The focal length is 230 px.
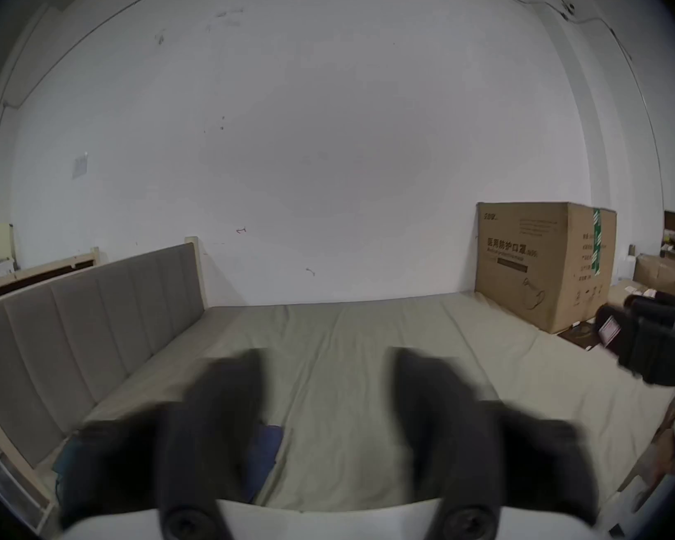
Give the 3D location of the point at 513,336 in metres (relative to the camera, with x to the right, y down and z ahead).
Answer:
(0.640, 0.252, 0.680)

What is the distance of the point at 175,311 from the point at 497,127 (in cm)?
191.1

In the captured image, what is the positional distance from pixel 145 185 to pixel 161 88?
0.624 m

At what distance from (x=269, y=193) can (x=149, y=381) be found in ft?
3.033

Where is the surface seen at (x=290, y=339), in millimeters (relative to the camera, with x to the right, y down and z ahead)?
(-167, 253, 815)

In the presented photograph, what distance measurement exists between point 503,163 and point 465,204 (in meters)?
0.387

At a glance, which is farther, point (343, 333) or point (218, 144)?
point (218, 144)

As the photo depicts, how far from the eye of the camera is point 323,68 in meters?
0.899

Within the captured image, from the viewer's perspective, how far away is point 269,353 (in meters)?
0.721

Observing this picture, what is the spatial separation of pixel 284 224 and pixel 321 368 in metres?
0.701

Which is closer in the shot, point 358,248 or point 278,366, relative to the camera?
point 278,366

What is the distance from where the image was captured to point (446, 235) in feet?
3.741

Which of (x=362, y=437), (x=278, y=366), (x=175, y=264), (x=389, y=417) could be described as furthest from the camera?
(x=175, y=264)

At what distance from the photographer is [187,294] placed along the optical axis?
93.4cm

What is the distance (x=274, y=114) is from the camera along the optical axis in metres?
0.952

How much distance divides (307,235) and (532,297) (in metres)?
1.055

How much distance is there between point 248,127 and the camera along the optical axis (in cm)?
95.8

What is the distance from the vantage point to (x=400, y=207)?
3.595ft

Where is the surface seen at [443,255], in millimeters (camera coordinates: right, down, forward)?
(564, -69, 1164)

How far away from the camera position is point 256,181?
1.027 m

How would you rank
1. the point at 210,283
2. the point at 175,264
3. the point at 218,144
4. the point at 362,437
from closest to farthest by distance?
the point at 362,437 → the point at 175,264 → the point at 218,144 → the point at 210,283

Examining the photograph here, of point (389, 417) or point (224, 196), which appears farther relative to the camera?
point (224, 196)

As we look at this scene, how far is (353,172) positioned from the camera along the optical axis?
1.045m
